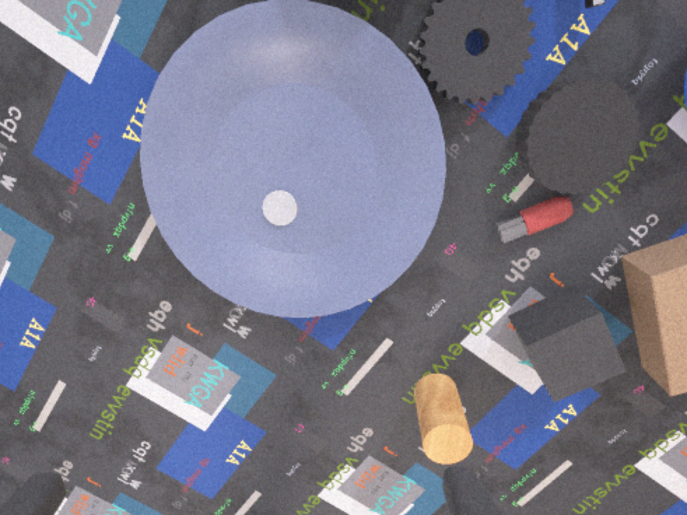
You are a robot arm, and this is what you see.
I need to move sideways to line up with the box seen at (684, 312), and the move is 222 mm right.
I need to move sideways to line up with the spot at pixel (447, 319), and the move is 97 mm right.
I need to move sideways to line up with the gear seen at (494, 56), and the move is 104 mm right.
